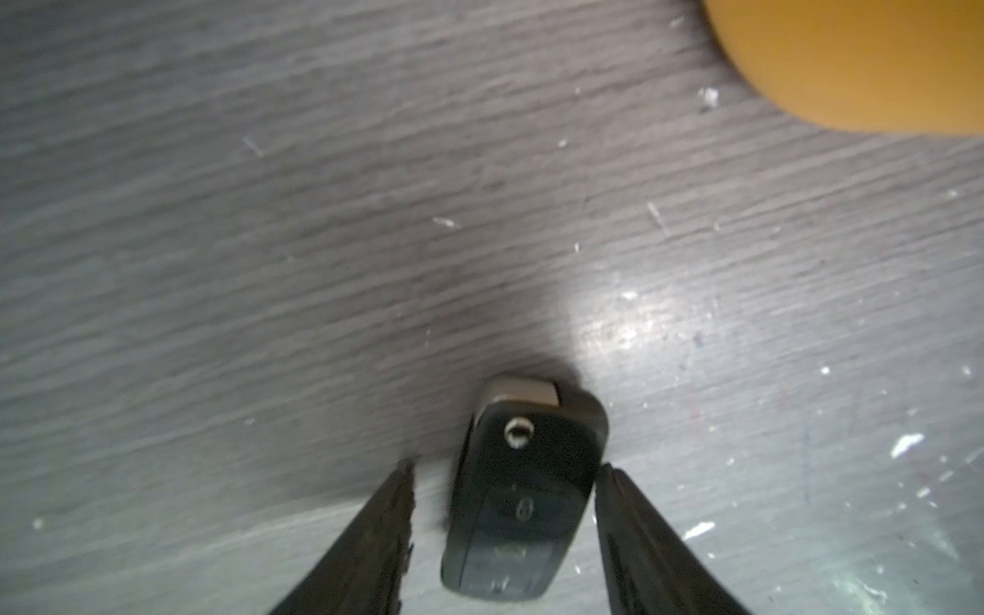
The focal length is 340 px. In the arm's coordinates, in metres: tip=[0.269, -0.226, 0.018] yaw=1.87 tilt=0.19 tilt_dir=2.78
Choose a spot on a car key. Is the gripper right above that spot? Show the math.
Car key: pixel (525, 495)
Where the gripper would land: (500, 491)
Gap right in the picture ≈ 0.004 m
Gap up in the picture ≈ 0.011 m
Picture right, in the arm's axes = (cos(yaw), sin(yaw)) = (cos(1.87), sin(1.87)) = (-0.295, 0.956)
Picture up, in the arm's axes = (-sin(yaw), cos(yaw)) = (-0.956, -0.295)
Move = gap right · picture right + gap up · picture up = 0.004 · (-0.295, 0.956) + 0.011 · (-0.956, -0.295) = (-0.012, 0.001) m
Target = tip + move = (0.269, -0.226) + (-0.012, 0.001) = (0.257, -0.225) m
Distance to move = √((-0.012)² + 0.001²) = 0.012 m
Lined up (within 0.02 m)? 0.012 < 0.02, so yes
